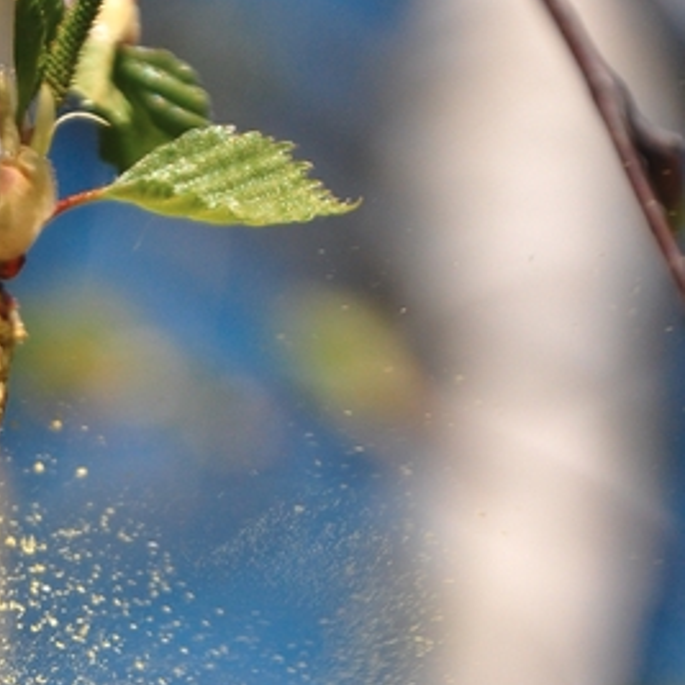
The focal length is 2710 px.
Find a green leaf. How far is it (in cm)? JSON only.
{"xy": [224, 180], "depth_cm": 14.5}
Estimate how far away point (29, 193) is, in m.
0.147
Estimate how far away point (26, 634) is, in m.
0.170
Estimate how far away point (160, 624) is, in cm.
17.9
